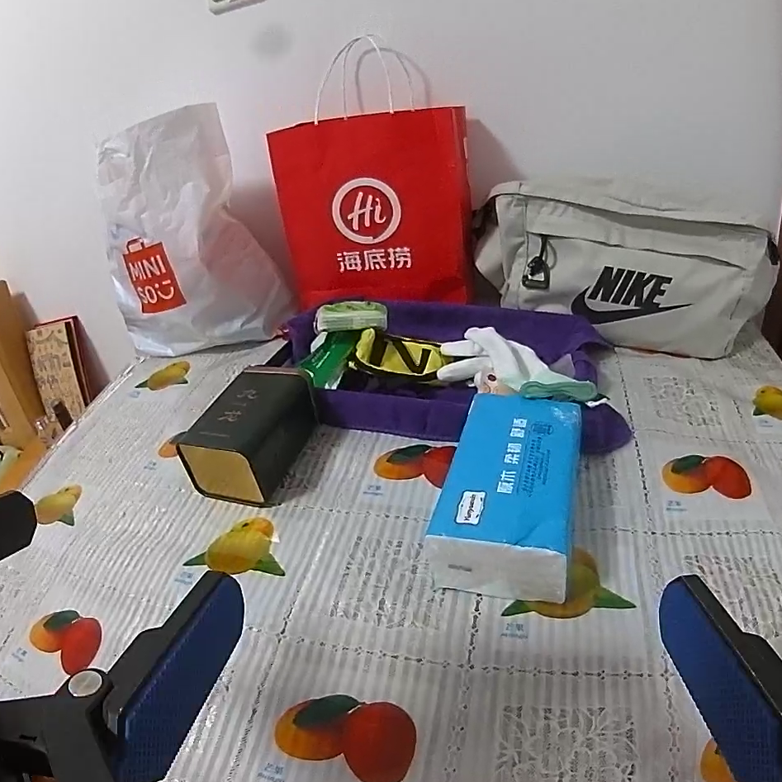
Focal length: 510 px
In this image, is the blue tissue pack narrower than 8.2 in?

yes

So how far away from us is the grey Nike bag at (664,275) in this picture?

20.4 in

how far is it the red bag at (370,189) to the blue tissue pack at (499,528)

17.4 in

